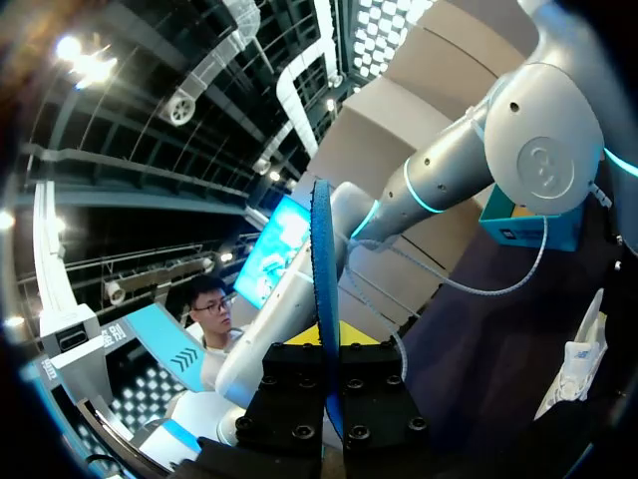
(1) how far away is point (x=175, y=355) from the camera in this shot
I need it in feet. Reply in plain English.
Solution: Point (x=175, y=355) sits 5.3 ft from the camera.
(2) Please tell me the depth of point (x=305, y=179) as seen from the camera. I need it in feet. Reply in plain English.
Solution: The distance from the camera to point (x=305, y=179) is 6.2 ft.
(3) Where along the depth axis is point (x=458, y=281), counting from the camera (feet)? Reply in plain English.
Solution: Point (x=458, y=281) appears at a camera distance of 2.5 ft.
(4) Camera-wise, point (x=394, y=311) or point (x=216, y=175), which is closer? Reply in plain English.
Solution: Of point (x=216, y=175) and point (x=394, y=311), the one nearer the lens is point (x=394, y=311).
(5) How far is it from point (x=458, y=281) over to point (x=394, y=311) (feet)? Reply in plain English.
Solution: A straight line from point (x=458, y=281) to point (x=394, y=311) would be 4.7 ft long.
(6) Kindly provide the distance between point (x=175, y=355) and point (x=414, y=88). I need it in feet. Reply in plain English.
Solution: The actual distance between point (x=175, y=355) and point (x=414, y=88) is close to 12.5 ft.
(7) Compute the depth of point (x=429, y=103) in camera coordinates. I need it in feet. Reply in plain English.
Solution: From the viewpoint of this photo, point (x=429, y=103) is 5.3 ft away.
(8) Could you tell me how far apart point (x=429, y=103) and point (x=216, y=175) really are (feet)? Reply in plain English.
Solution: distance from point (x=429, y=103) to point (x=216, y=175) is roughly 23.4 ft
